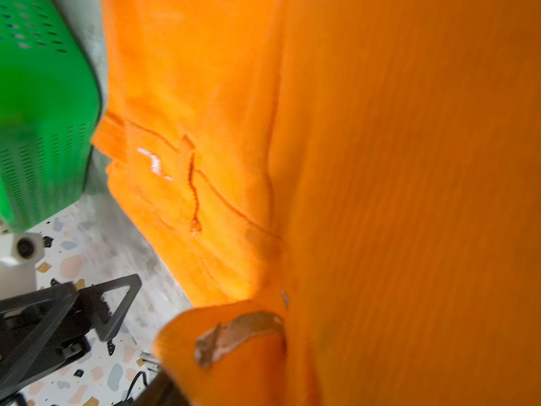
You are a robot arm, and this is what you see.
Query: What's the distance from my viewpoint to pixel (9, 84)? No need to be exact. Write numbers in words.
Result: Nineteen centimetres
Query: What is the depth value of pixel (226, 126)? No need to be exact. Write numbers in words.
Result: Nine centimetres
Query: Relative to the camera, is pixel (225, 271) nearer than pixel (45, 397)? Answer yes or no.
Result: Yes
Query: Pixel (62, 255) closer than pixel (278, 78)? Answer yes or no.
Result: No
Query: Say the depth of pixel (169, 116). No need to be exact. Write numbers in words.
Result: Twelve centimetres
Query: Straight-line distance, pixel (9, 84) to pixel (169, 116)? No need to be exact. Write numbers in words.
Result: Sixteen centimetres
Query: Using depth, how far is pixel (225, 271) from pixel (62, 255)? No need to be exact. Write numbers in words.
Result: Eighty-three centimetres
